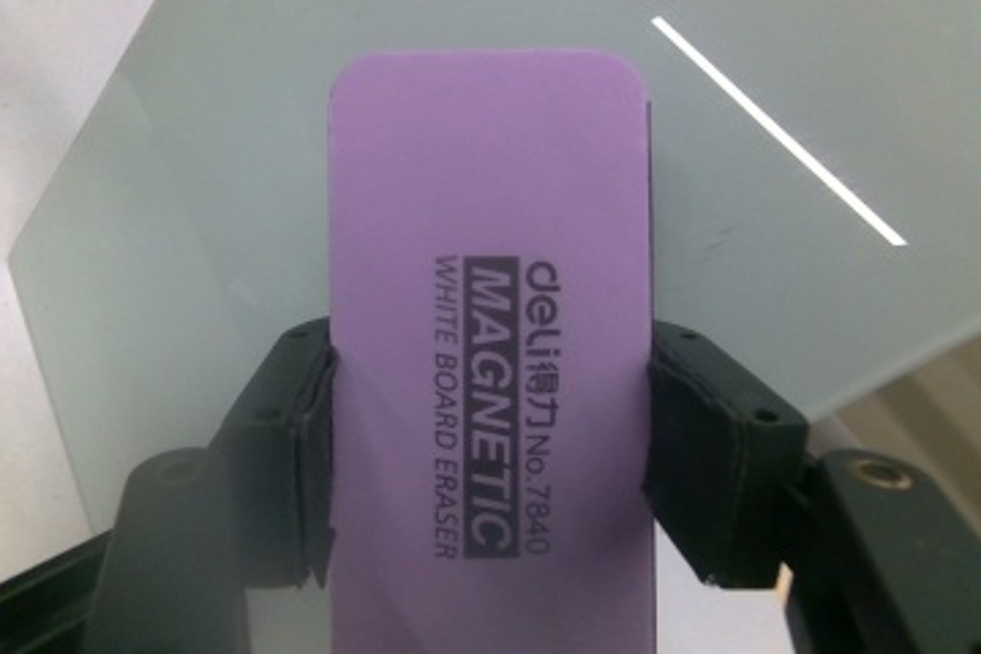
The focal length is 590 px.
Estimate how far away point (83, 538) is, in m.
0.217
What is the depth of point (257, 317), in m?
0.168
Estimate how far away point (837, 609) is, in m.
0.061
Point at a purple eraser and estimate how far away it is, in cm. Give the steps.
Pixel: (491, 143)
Edges: (339, 354), (647, 352)
Apparent size = sqrt((647 - 339)**2 + (354 - 352)**2) = 308 px
Real size ~ 4.5 cm
Depth = focal length * real size / apparent size = 590 * 4.5 / 308 = 8.6 cm
